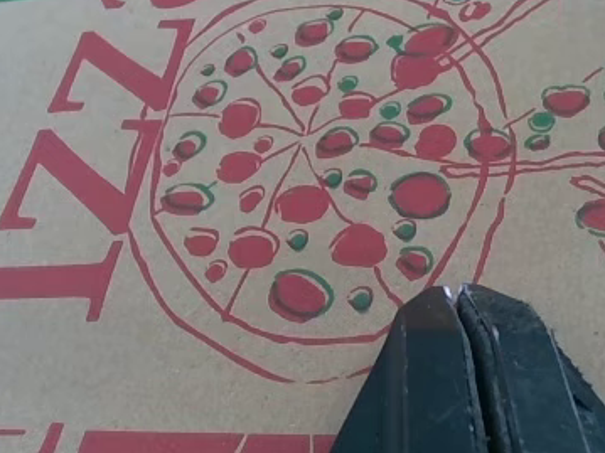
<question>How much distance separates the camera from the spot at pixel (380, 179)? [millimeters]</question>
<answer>124 mm</answer>
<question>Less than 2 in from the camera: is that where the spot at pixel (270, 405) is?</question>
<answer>no</answer>
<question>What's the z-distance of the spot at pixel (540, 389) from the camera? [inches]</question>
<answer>2.7 in</answer>
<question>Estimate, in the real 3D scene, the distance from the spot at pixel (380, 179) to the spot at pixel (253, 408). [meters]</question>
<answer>0.046 m</answer>
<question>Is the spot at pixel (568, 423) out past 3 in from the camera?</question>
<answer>no</answer>
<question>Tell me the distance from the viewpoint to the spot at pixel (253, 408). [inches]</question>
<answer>4.2 in</answer>
